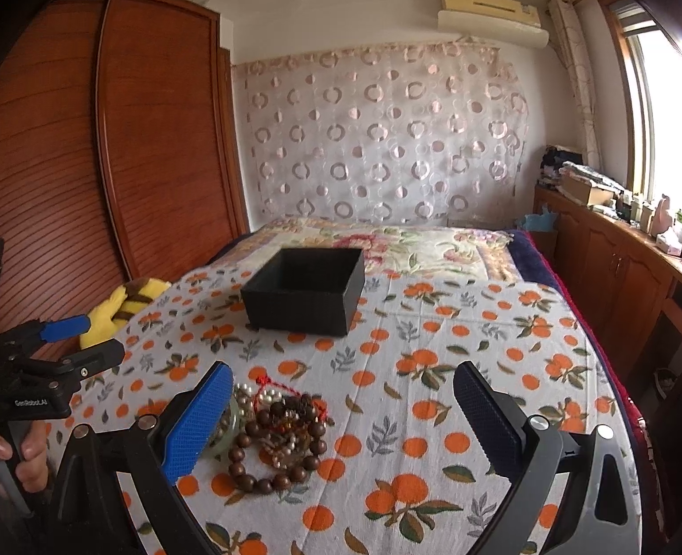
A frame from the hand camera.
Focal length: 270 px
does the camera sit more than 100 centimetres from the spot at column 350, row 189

Yep.

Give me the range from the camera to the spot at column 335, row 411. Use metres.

0.219

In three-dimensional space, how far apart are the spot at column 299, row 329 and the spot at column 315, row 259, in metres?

0.127

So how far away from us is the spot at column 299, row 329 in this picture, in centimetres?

31.3

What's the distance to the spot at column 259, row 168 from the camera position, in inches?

87.1

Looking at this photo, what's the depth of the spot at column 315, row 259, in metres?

0.405

